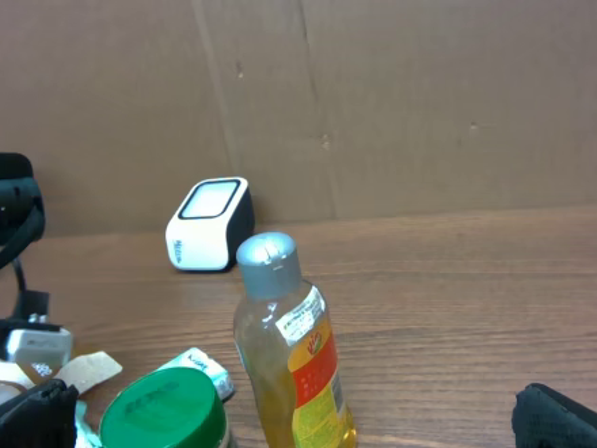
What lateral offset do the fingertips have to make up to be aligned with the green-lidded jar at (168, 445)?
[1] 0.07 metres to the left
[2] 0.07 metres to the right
[1]

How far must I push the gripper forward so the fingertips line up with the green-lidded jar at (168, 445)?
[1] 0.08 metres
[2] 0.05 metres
[1]

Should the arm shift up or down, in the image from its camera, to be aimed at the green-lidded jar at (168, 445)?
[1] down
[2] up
[1]

